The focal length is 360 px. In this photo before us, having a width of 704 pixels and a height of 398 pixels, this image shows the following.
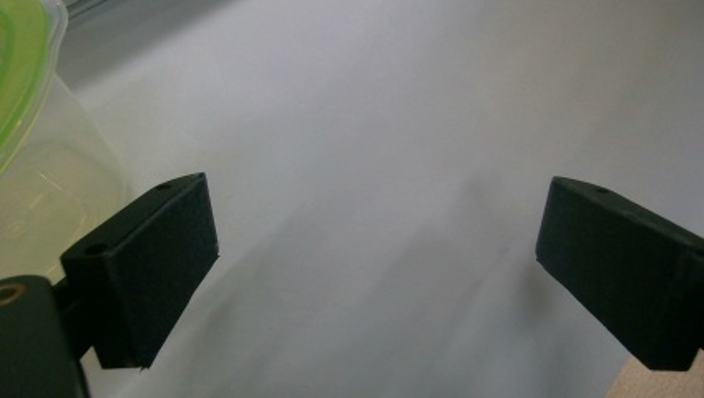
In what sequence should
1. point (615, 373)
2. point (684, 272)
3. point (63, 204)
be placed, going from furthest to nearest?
point (63, 204) → point (615, 373) → point (684, 272)

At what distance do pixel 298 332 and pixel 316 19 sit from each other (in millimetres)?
140

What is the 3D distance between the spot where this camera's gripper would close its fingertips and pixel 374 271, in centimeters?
1.8

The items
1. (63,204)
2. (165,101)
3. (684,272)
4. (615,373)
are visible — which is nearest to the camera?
(684,272)

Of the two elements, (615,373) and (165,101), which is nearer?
(615,373)

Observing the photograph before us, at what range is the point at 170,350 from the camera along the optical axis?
10.5 cm

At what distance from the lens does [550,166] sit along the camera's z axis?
136 mm

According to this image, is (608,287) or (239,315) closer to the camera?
(608,287)

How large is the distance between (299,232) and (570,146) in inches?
4.33

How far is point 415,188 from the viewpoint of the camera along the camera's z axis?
0.131 meters

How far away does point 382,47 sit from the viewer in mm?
162

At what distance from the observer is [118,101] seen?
14.6cm

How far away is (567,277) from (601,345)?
0.044 meters

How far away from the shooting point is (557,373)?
4.11 inches

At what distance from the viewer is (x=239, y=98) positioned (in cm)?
14.8

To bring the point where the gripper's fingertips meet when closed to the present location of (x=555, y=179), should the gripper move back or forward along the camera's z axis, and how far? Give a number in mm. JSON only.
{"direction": "back", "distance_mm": 26}

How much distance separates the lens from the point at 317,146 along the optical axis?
0.138 meters

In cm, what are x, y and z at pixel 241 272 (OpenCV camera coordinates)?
(-3.5, 2.4, 11.6)

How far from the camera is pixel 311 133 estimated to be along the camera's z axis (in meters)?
0.141

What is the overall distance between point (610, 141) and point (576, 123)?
0.56 inches

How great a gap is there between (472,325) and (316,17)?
5.86 inches

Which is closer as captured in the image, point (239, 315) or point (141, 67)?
point (239, 315)

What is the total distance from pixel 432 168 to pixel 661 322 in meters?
0.082

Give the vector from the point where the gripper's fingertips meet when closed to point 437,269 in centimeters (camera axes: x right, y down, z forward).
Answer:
(1.8, 1.7, 0.5)

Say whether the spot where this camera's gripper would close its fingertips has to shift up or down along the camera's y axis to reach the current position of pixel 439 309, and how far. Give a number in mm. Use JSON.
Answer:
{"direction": "down", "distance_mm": 28}

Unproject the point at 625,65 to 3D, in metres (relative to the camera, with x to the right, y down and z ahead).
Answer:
(0.123, -0.060, 0.159)

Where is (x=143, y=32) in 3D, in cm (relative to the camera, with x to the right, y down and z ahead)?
(-9.5, -7.6, 16.4)
